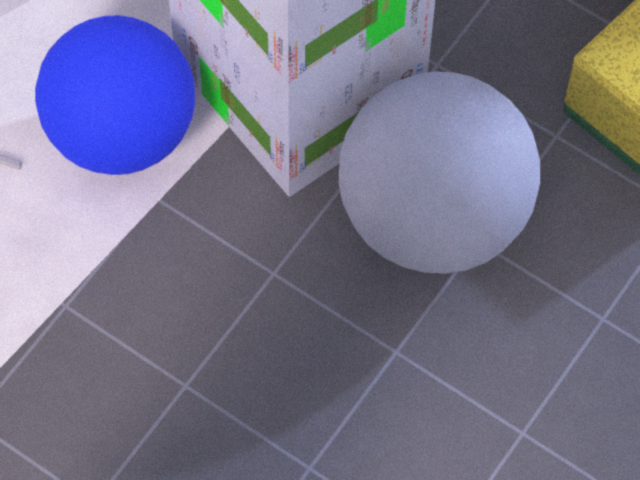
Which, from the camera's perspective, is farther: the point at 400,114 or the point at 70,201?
the point at 70,201

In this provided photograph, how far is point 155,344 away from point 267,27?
0.130 m

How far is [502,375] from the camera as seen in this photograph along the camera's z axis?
0.765m

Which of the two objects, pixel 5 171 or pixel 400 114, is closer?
pixel 400 114

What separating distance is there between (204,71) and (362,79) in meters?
0.067

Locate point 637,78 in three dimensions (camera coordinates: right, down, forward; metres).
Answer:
(0.112, -0.057, 0.772)

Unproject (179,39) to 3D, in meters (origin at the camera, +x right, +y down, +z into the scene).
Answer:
(-0.051, -0.073, 0.795)

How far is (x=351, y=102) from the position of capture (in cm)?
76.4

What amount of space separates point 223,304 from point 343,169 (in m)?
0.068

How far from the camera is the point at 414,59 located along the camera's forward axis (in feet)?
2.531

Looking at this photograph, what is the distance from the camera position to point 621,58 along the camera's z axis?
0.776m

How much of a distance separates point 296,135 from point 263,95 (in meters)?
0.019

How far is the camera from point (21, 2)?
2.713ft

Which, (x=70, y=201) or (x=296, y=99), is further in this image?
(x=70, y=201)

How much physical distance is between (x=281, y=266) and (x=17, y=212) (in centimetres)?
9.8

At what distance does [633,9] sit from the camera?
78.5cm

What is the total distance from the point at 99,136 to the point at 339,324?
10.7 cm

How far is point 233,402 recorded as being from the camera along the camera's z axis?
0.759 metres

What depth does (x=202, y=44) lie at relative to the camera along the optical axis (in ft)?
2.541

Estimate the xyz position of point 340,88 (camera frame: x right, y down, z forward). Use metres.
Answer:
(0.007, -0.052, 0.749)

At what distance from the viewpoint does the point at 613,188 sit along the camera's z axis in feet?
2.616
